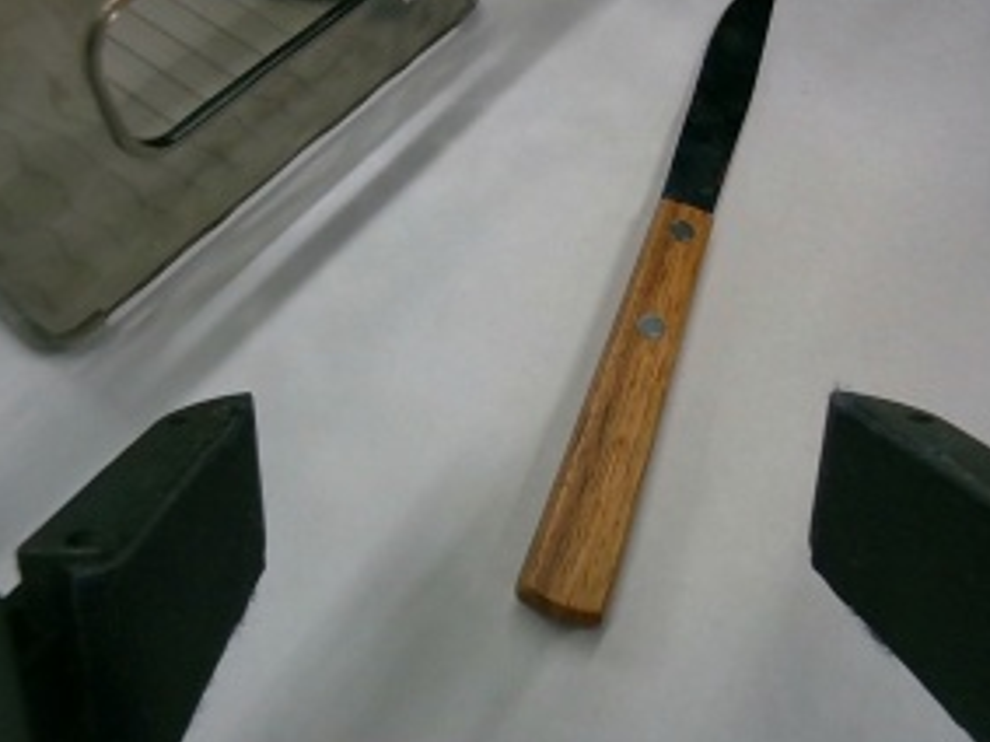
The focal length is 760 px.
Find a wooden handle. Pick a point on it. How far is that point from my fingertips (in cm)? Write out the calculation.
Where the fingertips would meet: pixel (543, 432), depth ≈ 11.4 cm
Wooden handle: pixel (568, 572), depth ≈ 13.2 cm
Ahead = object depth - fingertip depth = 13.2 - 11.4 = 1.8 cm
Right of the fingertips ≈ 0.6 cm
Down from the fingertips ≈ 2.6 cm
Total distance = √(ahead² + right² + down²) = √(1.8² + 0.6² + 2.6²) = 3.2 cm
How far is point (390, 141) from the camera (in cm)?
18.8
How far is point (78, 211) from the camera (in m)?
0.134
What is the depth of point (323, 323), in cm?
16.3
